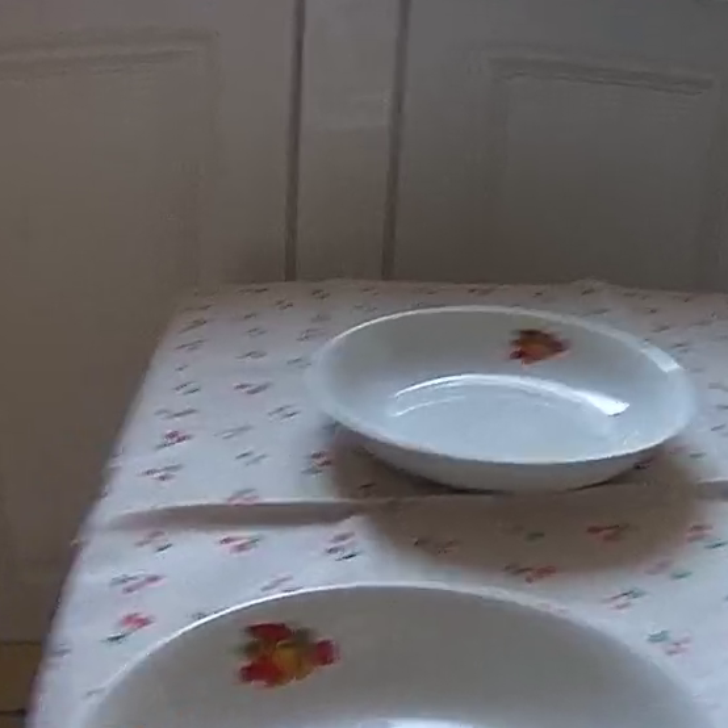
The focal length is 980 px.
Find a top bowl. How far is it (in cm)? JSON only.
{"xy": [471, 397], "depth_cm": 51.2}
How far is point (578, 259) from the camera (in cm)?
89.1
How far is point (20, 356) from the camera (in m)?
0.825
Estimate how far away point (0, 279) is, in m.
0.785
